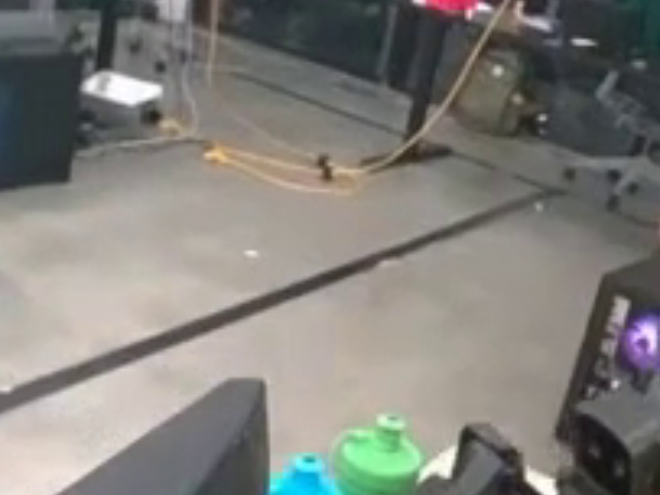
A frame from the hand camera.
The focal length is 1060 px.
[request] How far is point (248, 454) from me, looking through this camera, in feet?
[reply] 0.3
[request] Seen from the camera, which is farther off, point (131, 262) or point (538, 418)?
[reply] point (131, 262)
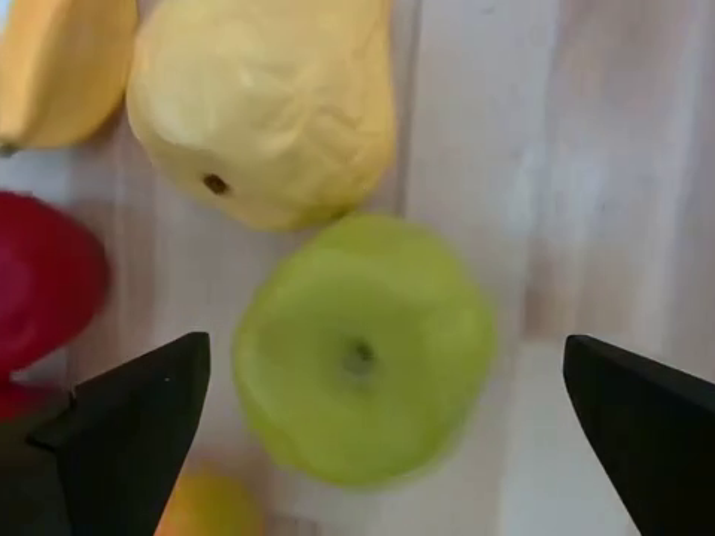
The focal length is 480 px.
[request] How far is point (9, 301) from me, looking through this camera, in feet?
[reply] 0.5
[request] Seen from the camera, which is farther off, the yellow pear located at (265, 106) or point (37, 509)?
[reply] yellow pear located at (265, 106)
